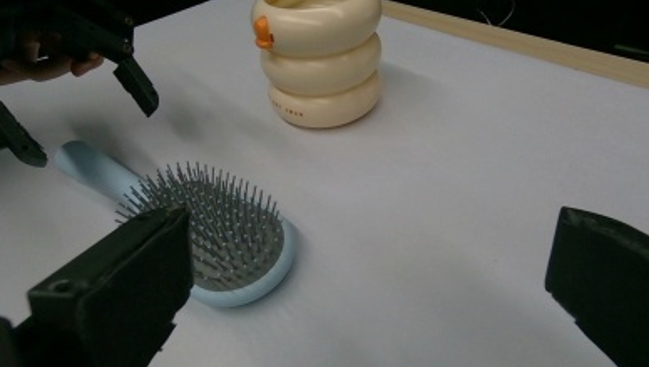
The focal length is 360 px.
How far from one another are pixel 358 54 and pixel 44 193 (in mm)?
279

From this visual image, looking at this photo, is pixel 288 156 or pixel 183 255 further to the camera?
pixel 288 156

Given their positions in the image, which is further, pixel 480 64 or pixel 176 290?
pixel 480 64

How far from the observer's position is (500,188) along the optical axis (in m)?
0.246

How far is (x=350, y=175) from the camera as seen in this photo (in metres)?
0.273

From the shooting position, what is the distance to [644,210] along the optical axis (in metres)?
0.220

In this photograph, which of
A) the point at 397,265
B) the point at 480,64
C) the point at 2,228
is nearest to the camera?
the point at 397,265

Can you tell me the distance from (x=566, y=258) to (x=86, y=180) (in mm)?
315

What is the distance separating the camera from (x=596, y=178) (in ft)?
0.799

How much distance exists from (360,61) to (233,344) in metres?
0.214

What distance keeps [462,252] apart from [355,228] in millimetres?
67

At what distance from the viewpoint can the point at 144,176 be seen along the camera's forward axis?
0.300m

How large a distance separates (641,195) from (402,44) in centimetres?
28.0

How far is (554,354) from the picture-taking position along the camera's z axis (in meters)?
0.166

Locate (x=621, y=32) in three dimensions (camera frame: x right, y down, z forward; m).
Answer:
(0.962, -0.488, 1.156)

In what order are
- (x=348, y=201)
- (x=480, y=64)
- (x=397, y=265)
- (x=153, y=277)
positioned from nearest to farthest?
1. (x=153, y=277)
2. (x=397, y=265)
3. (x=348, y=201)
4. (x=480, y=64)

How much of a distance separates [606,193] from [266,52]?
0.260 m

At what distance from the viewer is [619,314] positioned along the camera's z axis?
0.235ft

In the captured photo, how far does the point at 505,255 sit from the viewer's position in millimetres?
208

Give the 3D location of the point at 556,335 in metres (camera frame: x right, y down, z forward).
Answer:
(0.113, 0.074, 0.172)

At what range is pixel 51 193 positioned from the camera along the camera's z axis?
11.80 inches

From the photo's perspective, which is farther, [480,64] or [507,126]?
[480,64]

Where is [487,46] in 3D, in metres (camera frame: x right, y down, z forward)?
(0.180, -0.151, 0.396)
